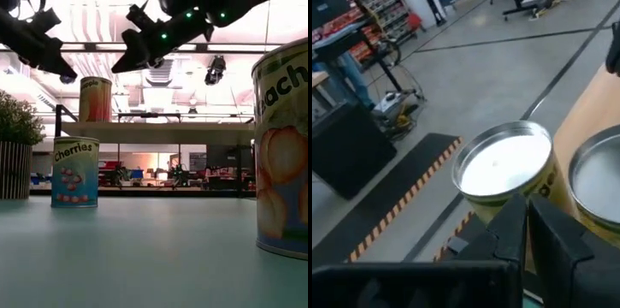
Input: distance the shelf cans at <504, 167> and pixel <415, 76>
Output: about 4.10 meters
Input: The shelf cans at <504, 167> is how far from the camera?
Output: about 0.17 meters
Input: Checking: how far is pixel <598, 41> from my camera right now?
Output: about 2.54 meters
Input: Distance of pixel <336, 92> from the lens?
Output: about 2.74 meters
Input: If I'm looking through this camera, how far away is pixel <380, 133>?
Output: about 2.46 meters
Input: How much distance lies between pixel <445, 201> and pixel <453, 78>, point to point?
Output: about 1.98 meters
Input: Guess how far pixel <453, 78> is from the lens.
Output: about 3.39 meters
